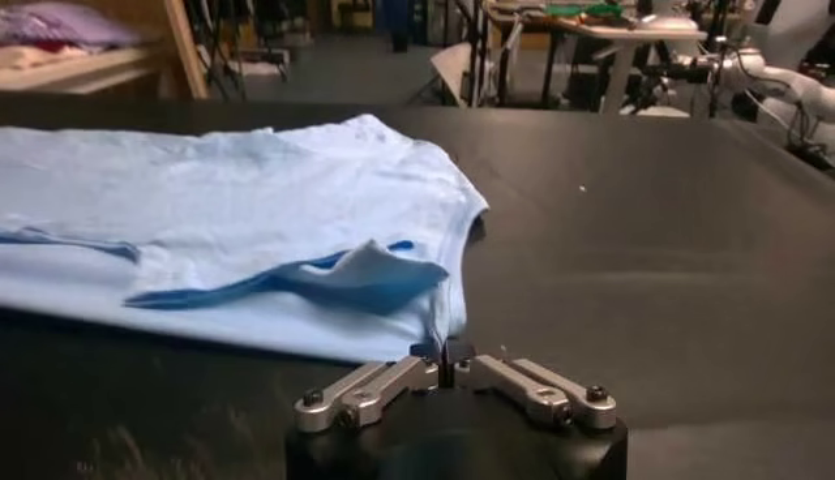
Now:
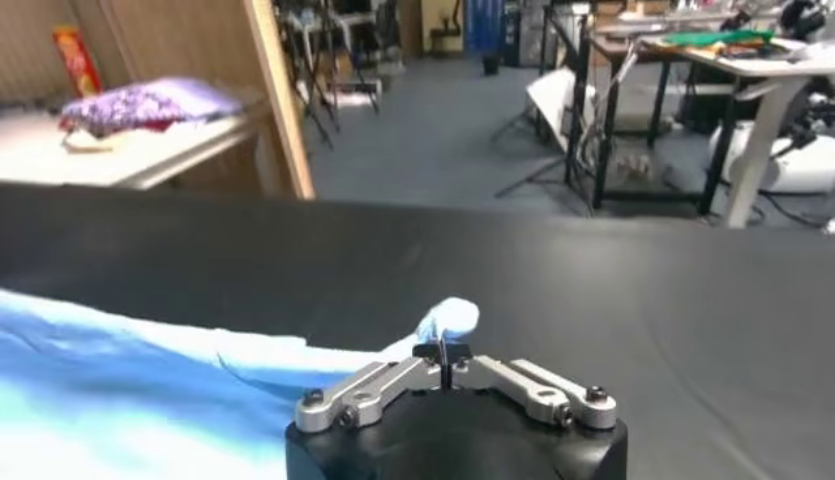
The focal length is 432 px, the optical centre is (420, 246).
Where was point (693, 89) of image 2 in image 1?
[577, 69]
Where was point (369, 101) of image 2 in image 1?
[277, 70]
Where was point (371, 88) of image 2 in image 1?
[278, 58]
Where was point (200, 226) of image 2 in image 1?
[115, 114]
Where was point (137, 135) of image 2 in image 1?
[25, 52]
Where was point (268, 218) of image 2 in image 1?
[181, 109]
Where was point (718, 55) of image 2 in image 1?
[580, 22]
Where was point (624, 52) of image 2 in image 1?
[512, 22]
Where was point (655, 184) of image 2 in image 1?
hidden
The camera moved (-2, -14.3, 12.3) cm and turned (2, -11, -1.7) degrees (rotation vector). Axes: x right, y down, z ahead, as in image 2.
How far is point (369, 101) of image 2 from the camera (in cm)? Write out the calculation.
In image 1: (277, 70)
Lens distortion: small
With the camera's turn undone = (277, 70) rotated by (-2, 11, 1.7) degrees = (370, 92)
Disparity in y = 92 - 101 = -9 px, too small to triangulate
Depth ~ 454.7 cm
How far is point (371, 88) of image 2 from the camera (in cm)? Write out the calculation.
In image 1: (278, 58)
Lens distortion: small
With the camera's turn undone = (278, 58) rotated by (-2, 11, 1.7) degrees = (372, 80)
Disparity in y = 80 - 88 = -8 px, too small to triangulate
Depth ~ 466.9 cm
